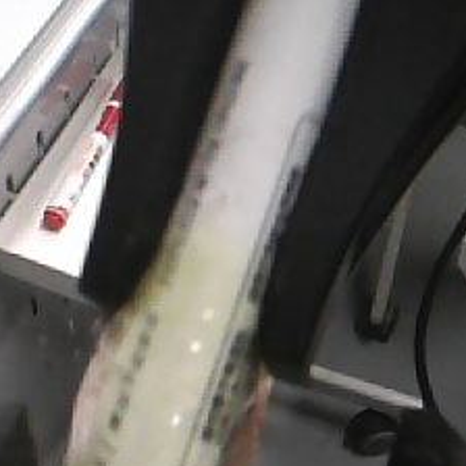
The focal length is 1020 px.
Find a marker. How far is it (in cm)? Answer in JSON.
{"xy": [194, 352], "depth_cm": 10.7}
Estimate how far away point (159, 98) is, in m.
0.113
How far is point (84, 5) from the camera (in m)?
0.549
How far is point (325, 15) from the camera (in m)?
0.111
